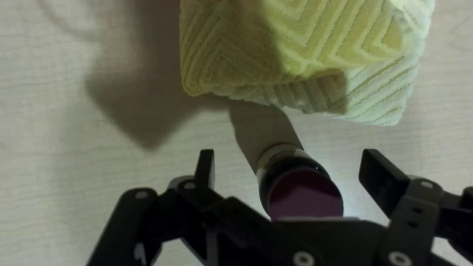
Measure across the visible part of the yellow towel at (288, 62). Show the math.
True size ≈ 17.3 cm
Edges: (180, 62), (418, 62)
Size in the image = 418 - 180 = 238 px
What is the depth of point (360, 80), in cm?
20.5
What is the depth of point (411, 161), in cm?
23.3
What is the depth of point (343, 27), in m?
0.17
